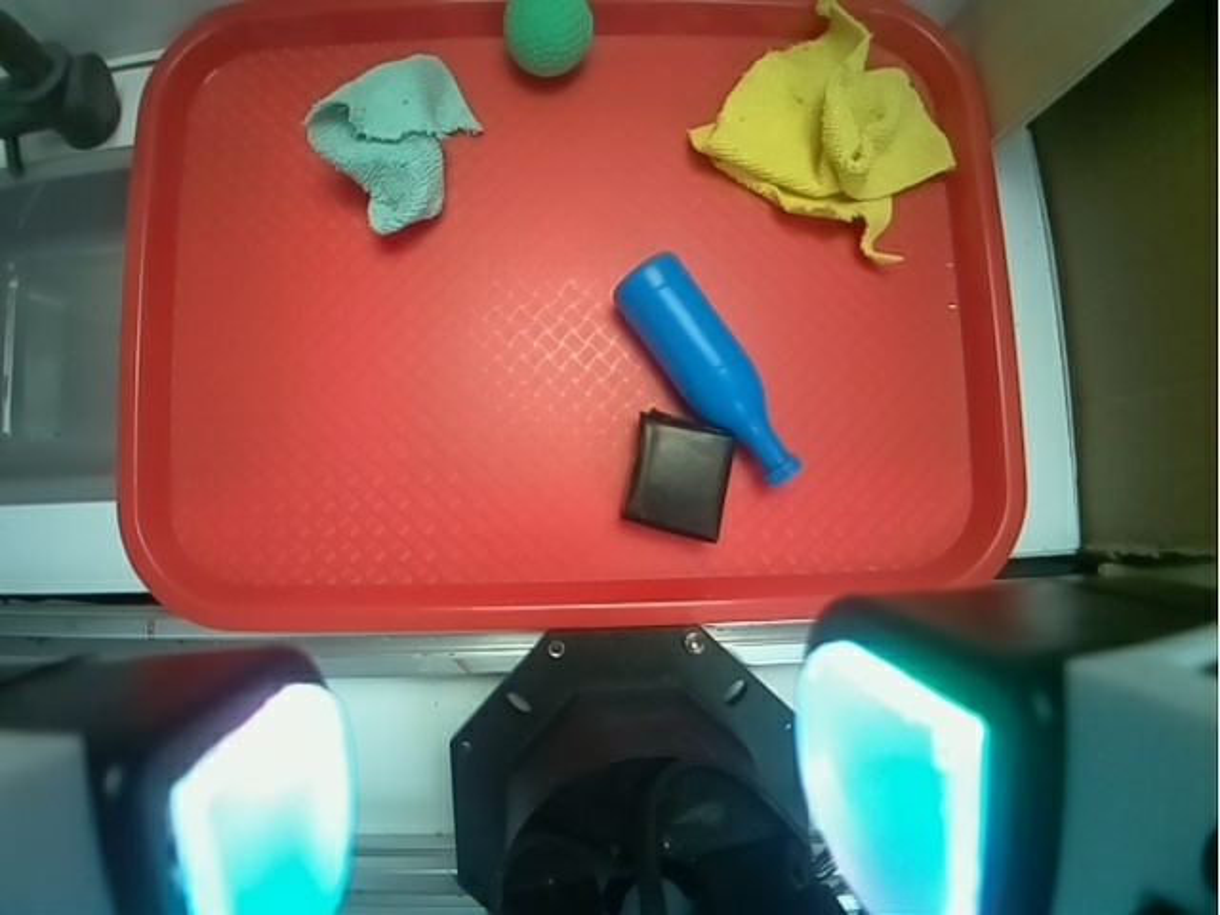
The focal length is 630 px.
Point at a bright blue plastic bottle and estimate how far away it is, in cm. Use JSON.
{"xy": [706, 361], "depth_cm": 26.5}
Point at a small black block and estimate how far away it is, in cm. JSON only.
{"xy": [679, 477], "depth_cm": 26.5}
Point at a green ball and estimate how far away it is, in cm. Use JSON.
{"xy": [548, 33], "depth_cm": 26.7}
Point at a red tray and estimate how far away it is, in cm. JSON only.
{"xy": [380, 477], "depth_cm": 28.2}
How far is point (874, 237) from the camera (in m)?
0.29
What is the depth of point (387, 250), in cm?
28.9
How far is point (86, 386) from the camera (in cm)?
28.4
